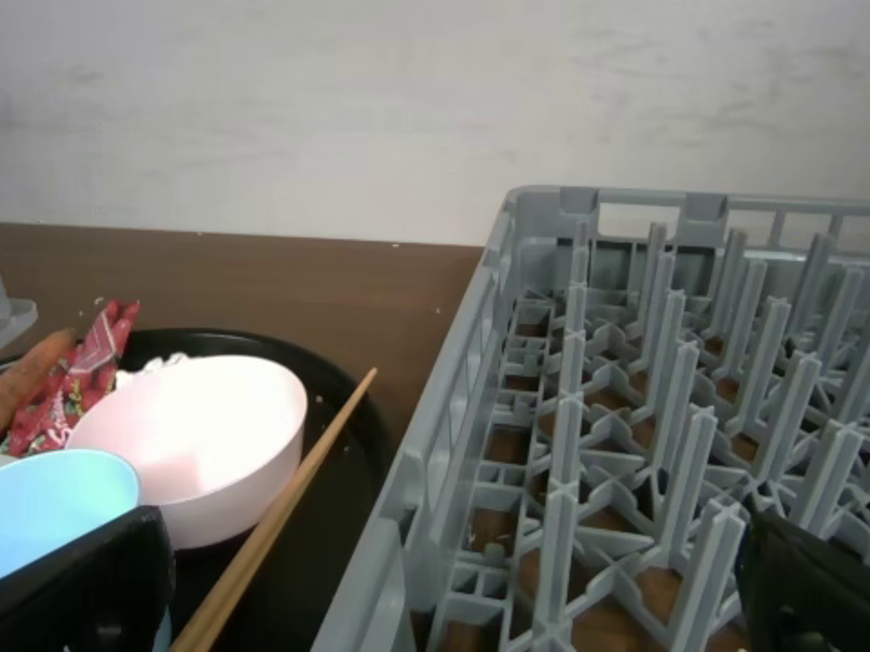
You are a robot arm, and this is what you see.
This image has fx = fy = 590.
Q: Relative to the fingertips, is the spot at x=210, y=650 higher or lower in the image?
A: lower
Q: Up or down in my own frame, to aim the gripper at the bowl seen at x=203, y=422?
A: down
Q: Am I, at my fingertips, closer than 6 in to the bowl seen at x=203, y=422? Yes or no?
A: no
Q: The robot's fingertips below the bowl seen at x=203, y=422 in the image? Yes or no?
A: yes
